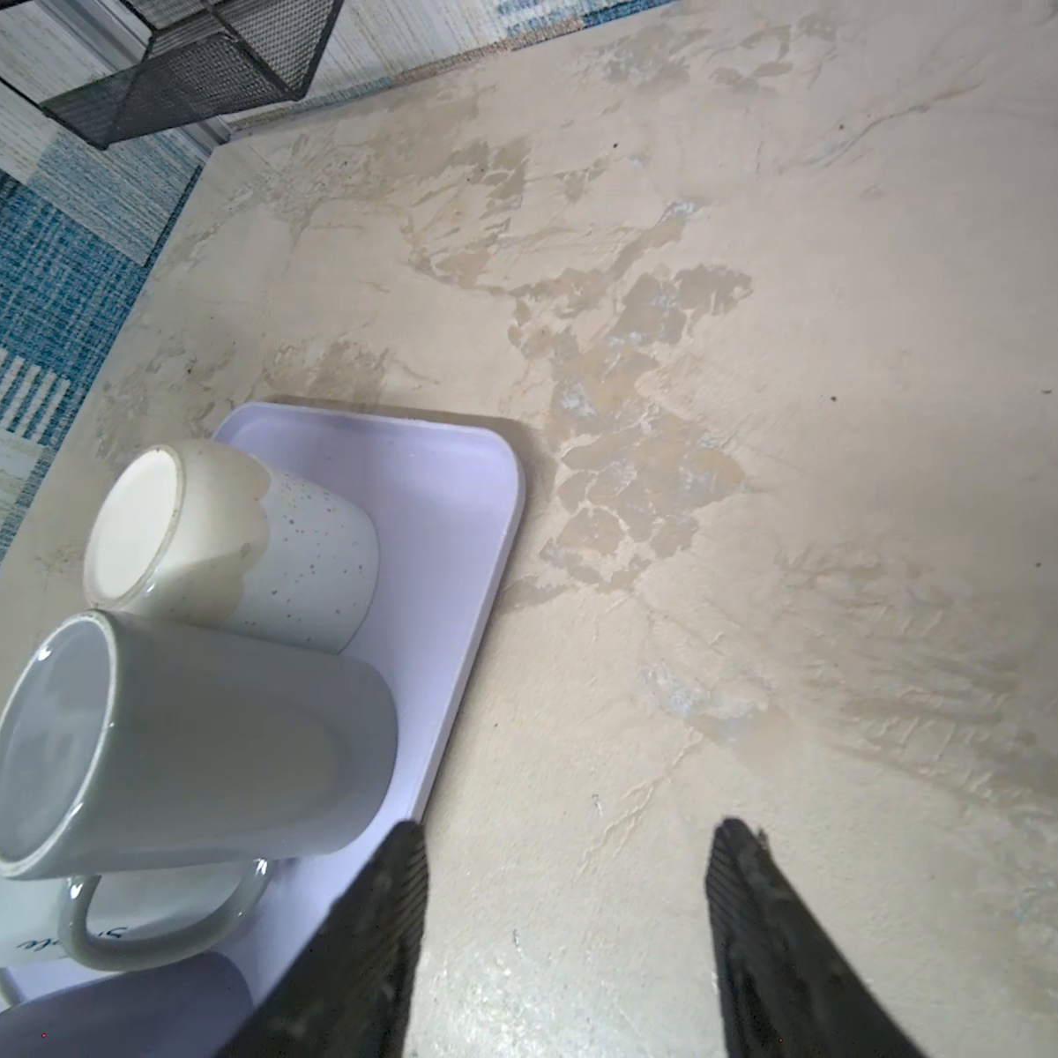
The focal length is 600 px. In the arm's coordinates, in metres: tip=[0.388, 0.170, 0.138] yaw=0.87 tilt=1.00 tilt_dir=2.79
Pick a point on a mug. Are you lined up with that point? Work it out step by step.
Mug: at (221, 545)
Spot straight below the gripper: (740, 843)
Error right in the image ≈ -0.174 m
Error up in the image ≈ 0.101 m
Image right, in the arm's axes = (cos(yaw), sin(yaw)) = (cos(0.87), sin(0.87)) = (0.645, 0.764)
Image up, in the arm's axes = (-sin(yaw), cos(yaw)) = (-0.764, 0.645)
Move = error right × image right + error up × image up = -0.174 × (0.645, 0.764) + 0.101 × (-0.764, 0.645) = (-0.189, -0.068) m
New position = tip + move = (0.388, 0.170) + (-0.189, -0.068) = (0.199, 0.102) m
Distance to move = √((-0.189)² + (-0.068)²) = 0.201 m
Lined up (within 0.02 m)? 0.201 ≥ 0.02, so no
